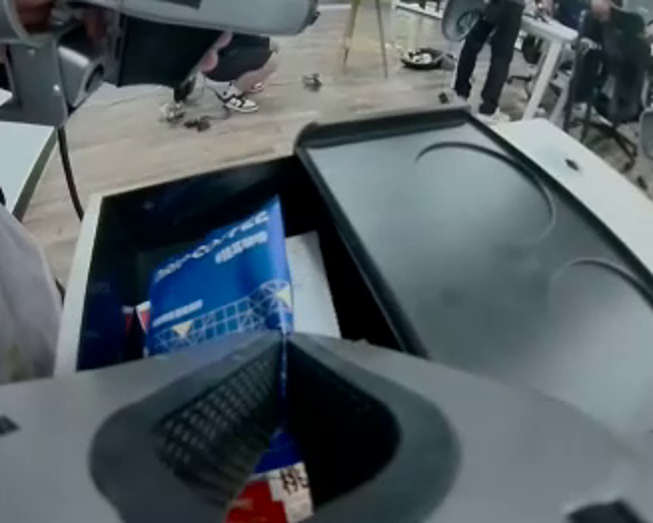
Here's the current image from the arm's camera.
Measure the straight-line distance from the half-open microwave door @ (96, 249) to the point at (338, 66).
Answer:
I can't see the half-open microwave door here.
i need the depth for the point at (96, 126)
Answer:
Seen from the camera, the point at (96, 126) lies at a depth of 155 cm.
